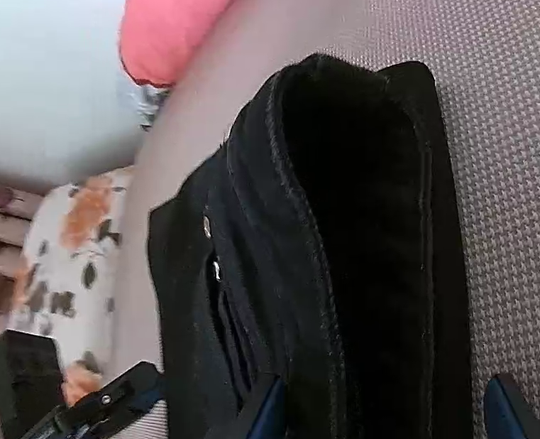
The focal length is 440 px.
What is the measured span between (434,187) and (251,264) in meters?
0.063

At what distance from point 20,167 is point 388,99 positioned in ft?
4.209

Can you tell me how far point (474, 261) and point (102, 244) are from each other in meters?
0.815

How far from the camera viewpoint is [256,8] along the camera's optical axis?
1.380ft

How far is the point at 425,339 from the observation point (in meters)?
0.112

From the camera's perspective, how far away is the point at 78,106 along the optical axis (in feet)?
2.920

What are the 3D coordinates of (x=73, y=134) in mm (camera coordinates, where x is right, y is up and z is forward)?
(-493, 213, 991)

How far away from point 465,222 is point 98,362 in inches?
30.06

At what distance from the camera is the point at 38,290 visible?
86.9cm

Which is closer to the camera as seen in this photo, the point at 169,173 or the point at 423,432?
the point at 423,432

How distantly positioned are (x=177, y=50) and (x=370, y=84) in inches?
22.02

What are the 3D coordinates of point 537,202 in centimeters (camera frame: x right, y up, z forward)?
(7.4, 0.6, 10.6)

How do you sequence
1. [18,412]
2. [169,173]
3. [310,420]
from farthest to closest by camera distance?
[169,173]
[18,412]
[310,420]

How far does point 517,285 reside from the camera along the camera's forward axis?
106 mm

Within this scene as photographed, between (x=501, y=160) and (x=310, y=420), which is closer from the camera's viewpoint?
(x=310, y=420)

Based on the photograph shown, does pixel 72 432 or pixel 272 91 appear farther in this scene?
pixel 72 432

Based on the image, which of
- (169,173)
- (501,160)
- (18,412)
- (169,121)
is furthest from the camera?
(169,121)

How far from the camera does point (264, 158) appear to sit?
117 mm

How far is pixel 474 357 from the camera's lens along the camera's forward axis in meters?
0.112

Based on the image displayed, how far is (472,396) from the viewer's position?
108 millimetres

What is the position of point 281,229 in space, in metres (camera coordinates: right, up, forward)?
(0.003, -0.003, 0.113)

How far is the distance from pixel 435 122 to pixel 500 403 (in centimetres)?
9.8

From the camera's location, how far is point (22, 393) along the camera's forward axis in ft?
0.894
